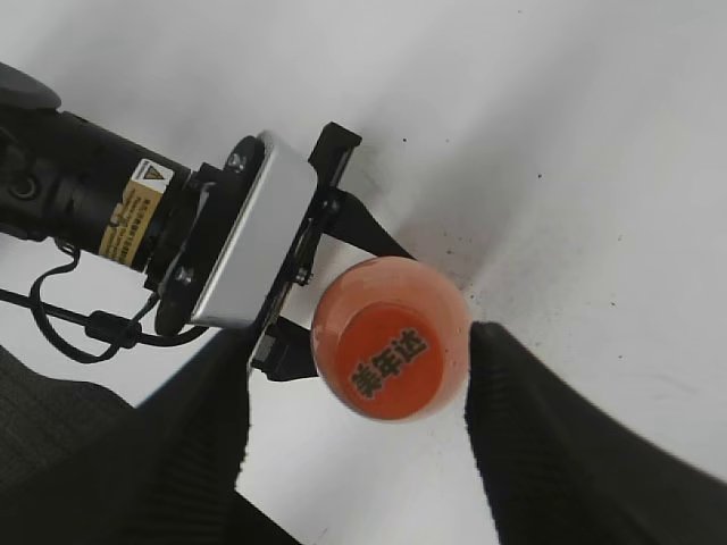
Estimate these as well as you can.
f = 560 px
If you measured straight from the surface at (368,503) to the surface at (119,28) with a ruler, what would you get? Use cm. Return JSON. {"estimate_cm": 38.3}
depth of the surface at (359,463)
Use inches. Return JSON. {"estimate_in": 15.1}
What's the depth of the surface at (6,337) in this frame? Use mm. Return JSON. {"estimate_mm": 400}
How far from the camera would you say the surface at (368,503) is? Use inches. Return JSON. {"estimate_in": 15.0}
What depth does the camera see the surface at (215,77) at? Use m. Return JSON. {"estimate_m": 0.407}
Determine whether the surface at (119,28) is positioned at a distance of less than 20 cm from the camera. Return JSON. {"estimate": false}
